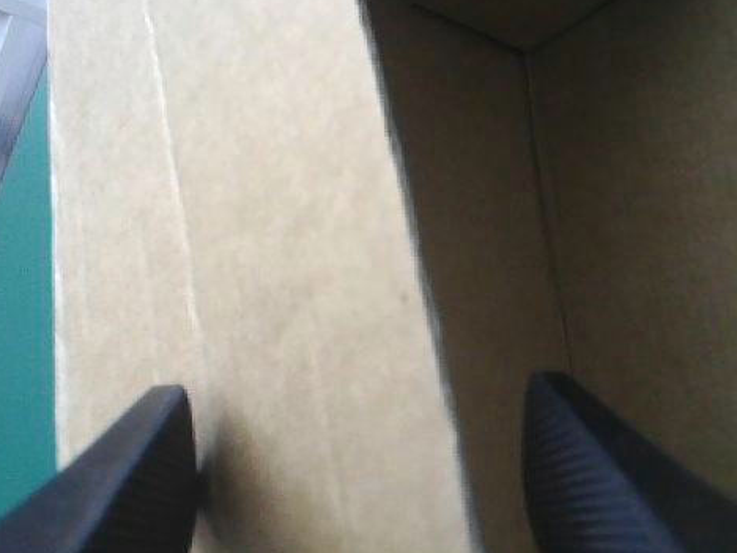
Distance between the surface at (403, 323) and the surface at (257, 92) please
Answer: approximately 4.7cm
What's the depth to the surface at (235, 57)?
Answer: approximately 12.2cm
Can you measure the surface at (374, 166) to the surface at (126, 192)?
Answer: approximately 7.6cm
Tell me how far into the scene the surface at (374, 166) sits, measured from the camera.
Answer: approximately 9.5cm
